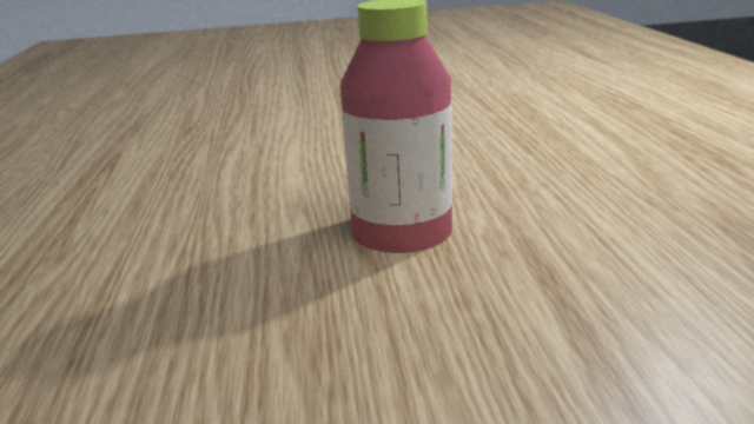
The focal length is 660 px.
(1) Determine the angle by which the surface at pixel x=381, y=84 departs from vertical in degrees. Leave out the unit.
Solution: 30
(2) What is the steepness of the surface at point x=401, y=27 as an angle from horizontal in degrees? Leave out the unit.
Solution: 90
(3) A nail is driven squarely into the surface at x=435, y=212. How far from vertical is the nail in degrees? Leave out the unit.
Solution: 89
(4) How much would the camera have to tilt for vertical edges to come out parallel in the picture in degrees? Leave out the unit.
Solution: 25
